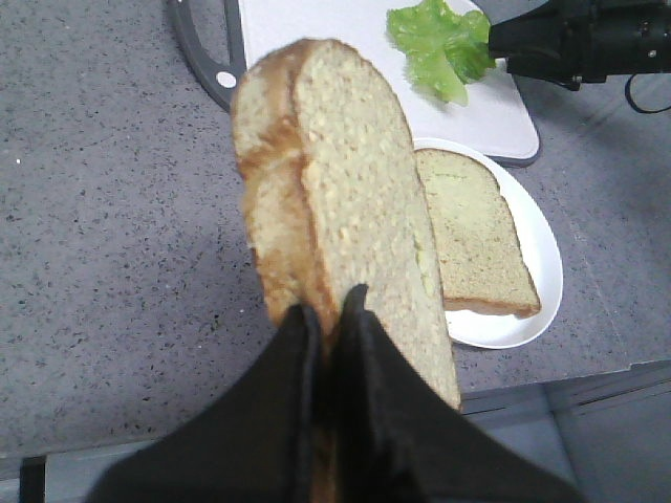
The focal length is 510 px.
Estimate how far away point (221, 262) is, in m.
0.33
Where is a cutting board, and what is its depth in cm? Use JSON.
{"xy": [495, 125], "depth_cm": 51.4}
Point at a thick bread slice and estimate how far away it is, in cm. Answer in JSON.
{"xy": [485, 275], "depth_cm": 38.3}
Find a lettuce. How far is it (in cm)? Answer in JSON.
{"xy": [444, 42], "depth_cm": 51.5}
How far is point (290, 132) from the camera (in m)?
0.12
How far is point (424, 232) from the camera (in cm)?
17.2
